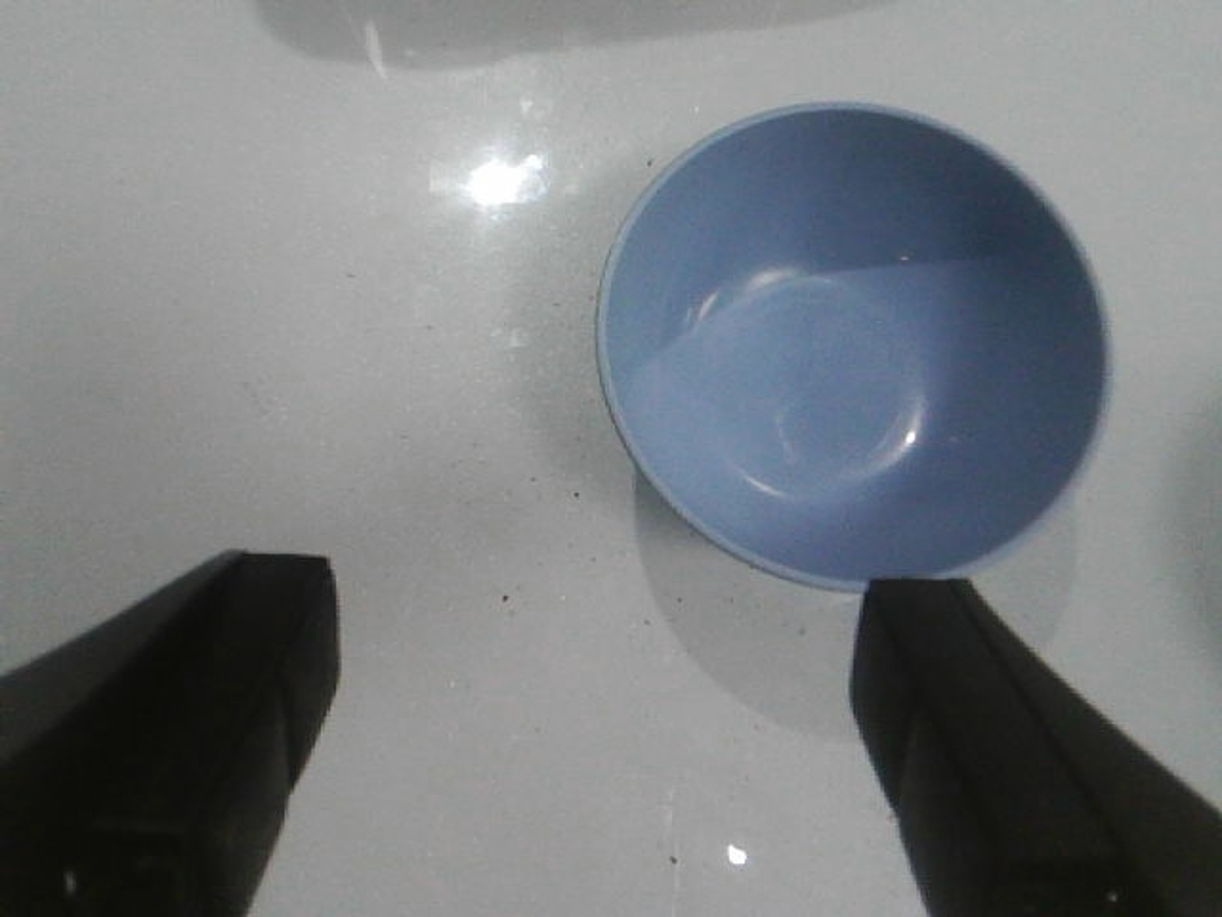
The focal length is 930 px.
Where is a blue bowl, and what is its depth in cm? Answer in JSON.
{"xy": [854, 352], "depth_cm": 29.8}
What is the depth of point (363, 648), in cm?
28.0
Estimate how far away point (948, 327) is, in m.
0.29
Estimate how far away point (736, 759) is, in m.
0.27
